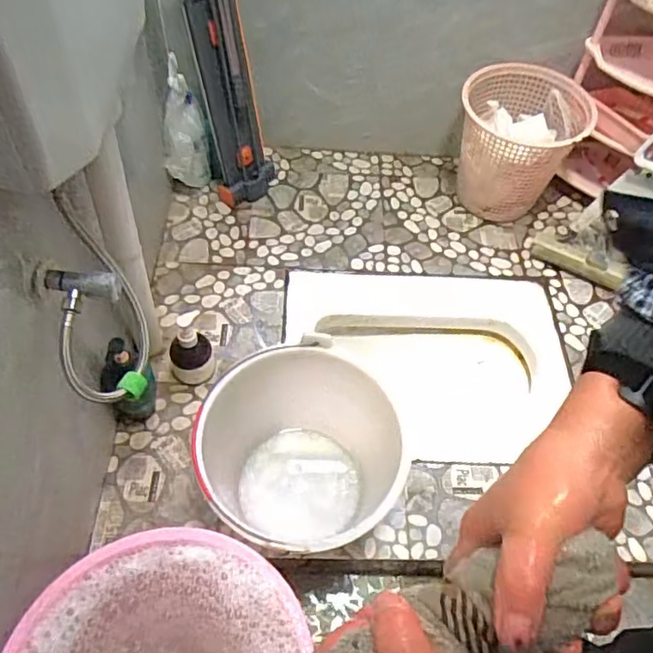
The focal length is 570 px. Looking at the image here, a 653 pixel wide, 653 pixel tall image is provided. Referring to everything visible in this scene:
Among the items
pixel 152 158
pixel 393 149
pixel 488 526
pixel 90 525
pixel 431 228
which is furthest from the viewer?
pixel 393 149

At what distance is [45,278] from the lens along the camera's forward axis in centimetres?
66.0

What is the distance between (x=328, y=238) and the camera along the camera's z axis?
1.239 metres

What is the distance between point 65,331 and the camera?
653mm

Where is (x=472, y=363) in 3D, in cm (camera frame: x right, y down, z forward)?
(30.5, 7.8, 119.2)

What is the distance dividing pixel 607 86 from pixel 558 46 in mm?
153

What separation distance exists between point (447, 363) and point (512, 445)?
0.703ft

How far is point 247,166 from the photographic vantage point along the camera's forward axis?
1.257 m

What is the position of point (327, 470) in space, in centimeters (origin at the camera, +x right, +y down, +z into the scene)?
(0.2, 23.8, 94.6)

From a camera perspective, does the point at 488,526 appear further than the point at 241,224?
No

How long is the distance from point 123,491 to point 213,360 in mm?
267

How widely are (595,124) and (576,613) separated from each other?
3.586ft

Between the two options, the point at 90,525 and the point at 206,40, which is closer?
the point at 90,525

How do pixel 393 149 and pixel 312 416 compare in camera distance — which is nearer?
pixel 312 416

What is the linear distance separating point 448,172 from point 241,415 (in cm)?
80.9

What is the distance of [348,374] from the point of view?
884 millimetres

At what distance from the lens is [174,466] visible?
94.0 cm

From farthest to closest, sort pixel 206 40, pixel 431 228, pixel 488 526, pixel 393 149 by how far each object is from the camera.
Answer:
1. pixel 393 149
2. pixel 431 228
3. pixel 206 40
4. pixel 488 526

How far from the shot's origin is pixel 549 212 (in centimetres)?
131.7

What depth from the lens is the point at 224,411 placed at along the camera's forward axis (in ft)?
3.028

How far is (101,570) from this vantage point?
0.667 m

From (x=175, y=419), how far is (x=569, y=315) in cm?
79.6

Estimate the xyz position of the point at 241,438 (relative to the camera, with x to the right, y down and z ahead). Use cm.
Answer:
(-14.3, 18.8, 95.8)
